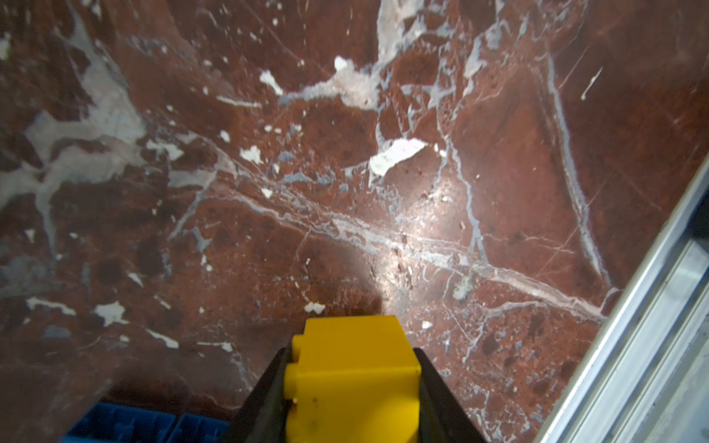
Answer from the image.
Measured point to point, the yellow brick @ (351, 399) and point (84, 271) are 112 mm apart.
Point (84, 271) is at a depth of 98 mm.
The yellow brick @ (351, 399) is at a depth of 76 mm.
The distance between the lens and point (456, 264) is 123 mm.
